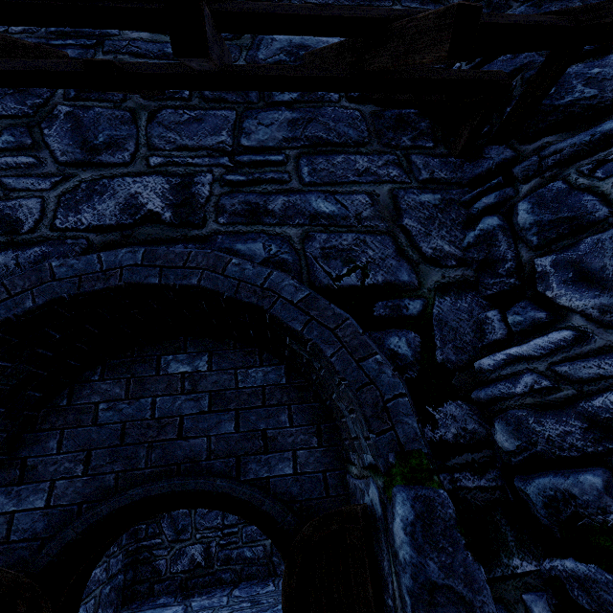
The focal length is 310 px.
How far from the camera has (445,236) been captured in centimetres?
244

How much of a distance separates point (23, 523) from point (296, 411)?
219 cm

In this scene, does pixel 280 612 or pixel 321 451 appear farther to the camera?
pixel 280 612

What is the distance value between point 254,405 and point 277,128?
2513 millimetres

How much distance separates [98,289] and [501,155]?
3.19 meters

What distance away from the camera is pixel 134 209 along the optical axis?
230 centimetres

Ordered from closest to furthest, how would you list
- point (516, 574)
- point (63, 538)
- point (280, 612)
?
point (516, 574)
point (63, 538)
point (280, 612)

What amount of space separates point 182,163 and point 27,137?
4.19ft

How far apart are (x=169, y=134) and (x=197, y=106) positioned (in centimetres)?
43

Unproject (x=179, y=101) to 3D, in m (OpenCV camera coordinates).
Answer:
(-1.17, -1.90, 2.83)

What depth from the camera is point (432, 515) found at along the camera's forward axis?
1522mm

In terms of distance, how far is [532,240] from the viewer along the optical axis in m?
2.09

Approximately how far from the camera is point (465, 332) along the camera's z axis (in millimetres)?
2107

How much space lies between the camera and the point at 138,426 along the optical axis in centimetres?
262

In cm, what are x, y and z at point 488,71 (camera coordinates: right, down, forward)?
(125, -162, 211)

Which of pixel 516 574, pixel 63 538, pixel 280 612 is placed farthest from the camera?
pixel 280 612

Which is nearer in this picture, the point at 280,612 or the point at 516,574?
the point at 516,574

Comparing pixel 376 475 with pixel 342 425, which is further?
pixel 342 425

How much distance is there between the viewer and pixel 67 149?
2486 mm

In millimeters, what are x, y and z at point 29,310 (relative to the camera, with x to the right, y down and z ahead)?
(-1687, 26, 1864)

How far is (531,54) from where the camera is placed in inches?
108

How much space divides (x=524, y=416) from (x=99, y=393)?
318cm

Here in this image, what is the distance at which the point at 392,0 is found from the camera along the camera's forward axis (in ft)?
12.8
